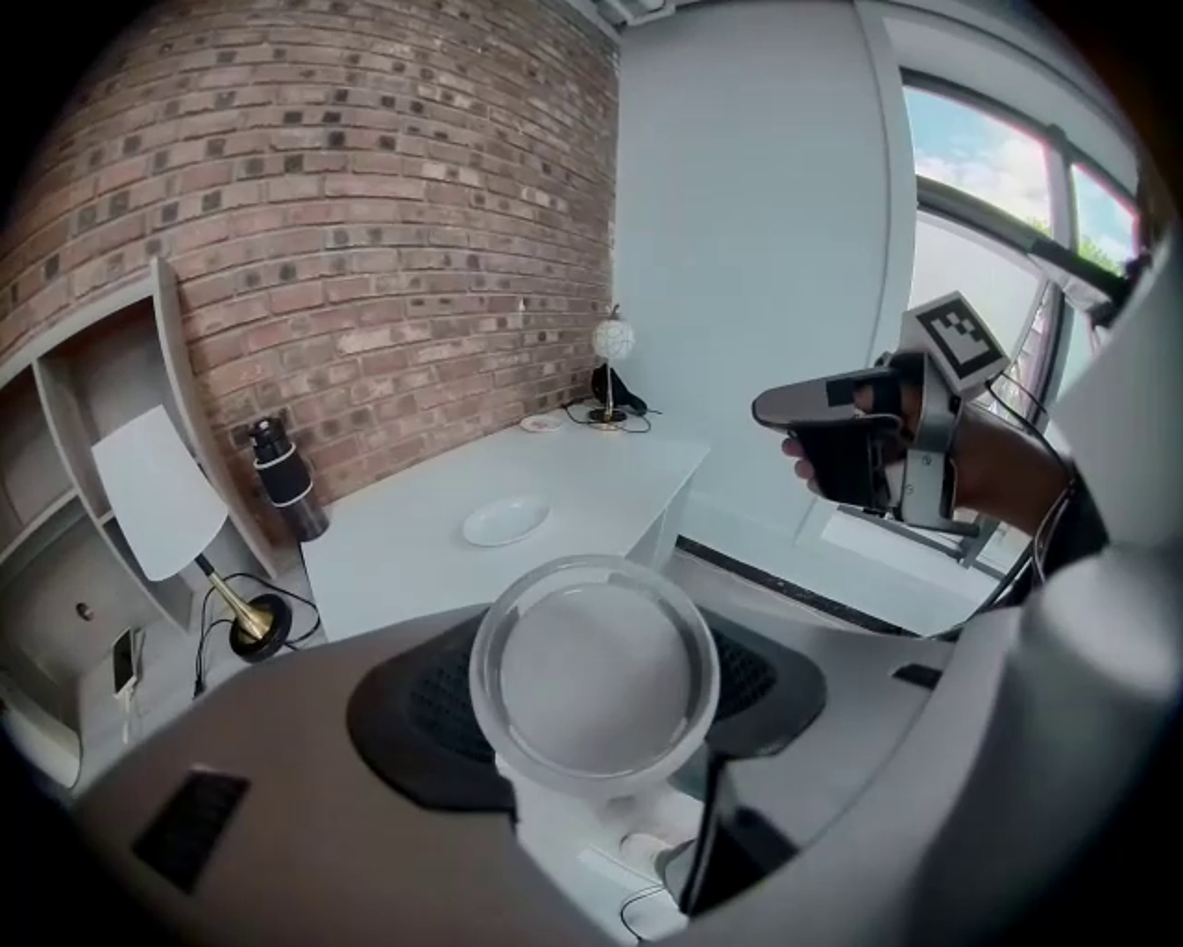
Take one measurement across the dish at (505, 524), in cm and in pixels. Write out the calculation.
Actual span ~ 17.4 cm
Edges: (462, 536), (548, 507)
Span in the image = sqrt((548 - 462)**2 + (536 - 507)**2) = 91 px
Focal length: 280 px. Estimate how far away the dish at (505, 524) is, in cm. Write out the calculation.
Depth = focal length * actual span / span in the image = 280 * 17.4 / 91 = 53.5 cm
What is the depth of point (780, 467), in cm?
100.7
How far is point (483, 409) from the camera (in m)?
0.828
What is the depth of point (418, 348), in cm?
59.9
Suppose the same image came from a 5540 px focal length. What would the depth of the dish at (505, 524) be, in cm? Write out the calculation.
Depth = focal length * actual span / span in the image = 5540 * 17.4 / 91 = 1059.3 cm
